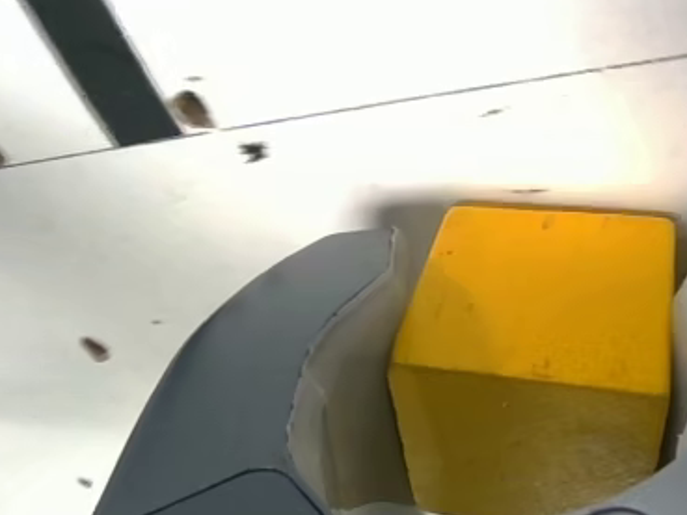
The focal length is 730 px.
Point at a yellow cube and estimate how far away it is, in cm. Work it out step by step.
Location: (535, 357)
Endpoints: (392, 357), (671, 372)
Size in the image = sqrt((671 - 392)^2 + (372 - 357)^2) = 279 px
Actual size: about 4.1 cm
Depth = focal length * actual size / size in the image = 730 * 4.1 / 279 = 10.7 cm
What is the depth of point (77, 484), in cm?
29.6
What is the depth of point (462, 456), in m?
0.120
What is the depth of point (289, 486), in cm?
7.5
